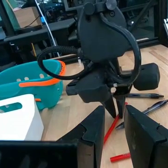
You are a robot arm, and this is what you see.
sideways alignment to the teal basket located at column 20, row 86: 7.8 in to the left
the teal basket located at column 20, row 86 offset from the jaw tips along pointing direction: 9.1 in
